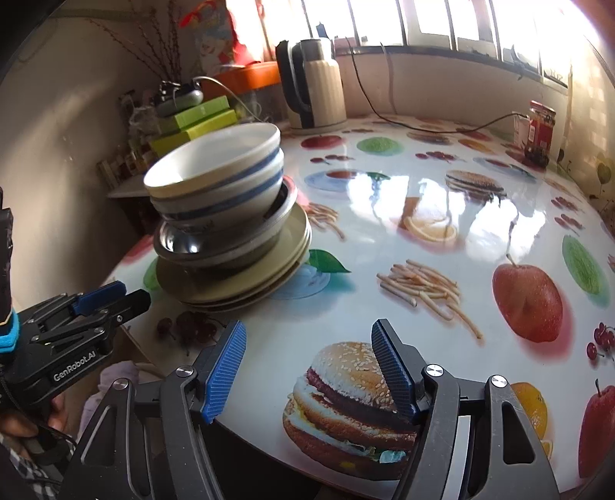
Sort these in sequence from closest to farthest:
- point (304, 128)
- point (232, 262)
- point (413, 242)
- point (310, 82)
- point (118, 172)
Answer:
point (232, 262)
point (413, 242)
point (310, 82)
point (304, 128)
point (118, 172)

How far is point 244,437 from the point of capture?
110 mm

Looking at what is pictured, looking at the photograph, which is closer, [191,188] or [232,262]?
[191,188]

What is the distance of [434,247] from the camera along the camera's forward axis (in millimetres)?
188

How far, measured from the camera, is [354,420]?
108 millimetres

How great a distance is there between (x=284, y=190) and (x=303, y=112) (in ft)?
1.261

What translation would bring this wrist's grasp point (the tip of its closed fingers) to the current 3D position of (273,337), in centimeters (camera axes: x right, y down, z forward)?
(-2.5, 1.8, 3.0)

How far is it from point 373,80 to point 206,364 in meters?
0.752

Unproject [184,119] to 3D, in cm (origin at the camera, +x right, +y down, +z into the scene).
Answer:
(-28.9, -33.4, 42.9)

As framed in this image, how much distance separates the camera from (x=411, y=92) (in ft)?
1.627

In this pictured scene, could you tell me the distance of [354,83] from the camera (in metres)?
0.548

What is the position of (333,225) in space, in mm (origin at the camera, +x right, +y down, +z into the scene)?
(27, -35, 234)

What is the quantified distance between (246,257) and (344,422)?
0.418ft

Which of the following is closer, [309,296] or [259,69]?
[309,296]

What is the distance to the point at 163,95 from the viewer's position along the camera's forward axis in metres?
0.419

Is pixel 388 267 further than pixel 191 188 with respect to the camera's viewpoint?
Yes

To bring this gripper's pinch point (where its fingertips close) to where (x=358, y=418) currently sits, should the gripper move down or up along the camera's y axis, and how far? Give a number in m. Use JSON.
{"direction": "down", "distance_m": 0.053}

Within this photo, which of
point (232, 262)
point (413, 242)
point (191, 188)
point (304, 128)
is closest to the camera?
point (191, 188)

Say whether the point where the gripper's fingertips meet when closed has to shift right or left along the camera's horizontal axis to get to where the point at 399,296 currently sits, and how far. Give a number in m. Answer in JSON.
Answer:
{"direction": "right", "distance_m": 0.067}

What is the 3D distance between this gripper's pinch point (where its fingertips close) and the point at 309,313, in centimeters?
3.9

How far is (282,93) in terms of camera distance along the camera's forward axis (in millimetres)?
656

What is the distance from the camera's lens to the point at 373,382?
0.123 metres

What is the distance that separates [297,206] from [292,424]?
179 millimetres

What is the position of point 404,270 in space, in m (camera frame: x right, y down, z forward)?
(0.078, 0.008, 0.178)

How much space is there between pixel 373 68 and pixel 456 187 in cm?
52.1

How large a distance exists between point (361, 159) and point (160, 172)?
11.37 inches

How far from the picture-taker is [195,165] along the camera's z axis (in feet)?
0.609
